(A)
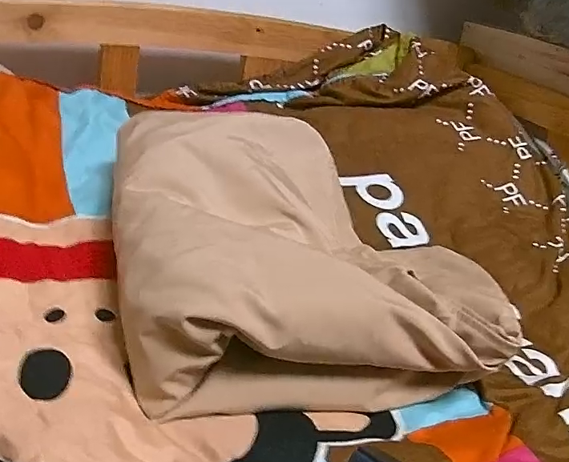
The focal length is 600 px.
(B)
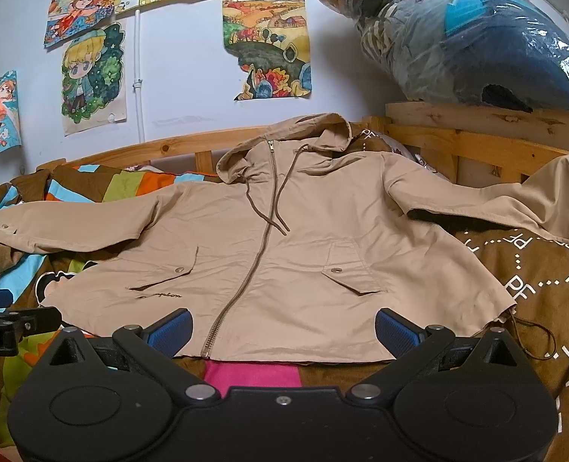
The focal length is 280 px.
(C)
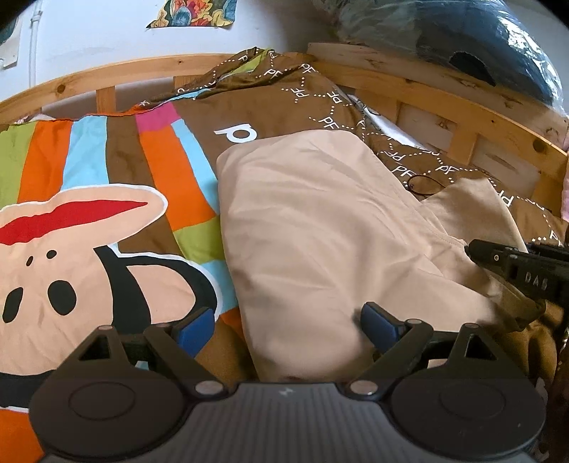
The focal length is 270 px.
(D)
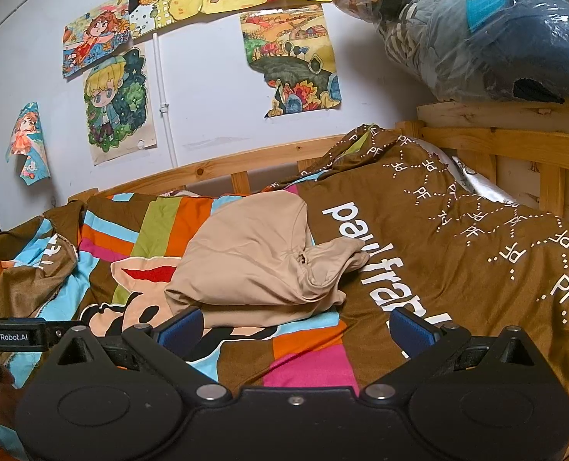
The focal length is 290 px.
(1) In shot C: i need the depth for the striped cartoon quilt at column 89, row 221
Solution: 25.7 centimetres.
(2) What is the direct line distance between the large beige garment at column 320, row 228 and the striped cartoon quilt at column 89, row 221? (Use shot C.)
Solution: 27.7 centimetres.
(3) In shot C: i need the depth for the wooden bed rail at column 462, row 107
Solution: 36.0 centimetres.
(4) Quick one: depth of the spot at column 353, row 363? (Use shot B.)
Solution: 23.2 centimetres.
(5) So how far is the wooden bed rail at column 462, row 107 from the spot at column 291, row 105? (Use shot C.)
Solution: 33.4 centimetres.
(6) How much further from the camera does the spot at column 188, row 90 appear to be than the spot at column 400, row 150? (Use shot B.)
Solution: 12.2 centimetres.
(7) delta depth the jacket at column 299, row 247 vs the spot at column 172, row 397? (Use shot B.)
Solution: 41.6 centimetres.
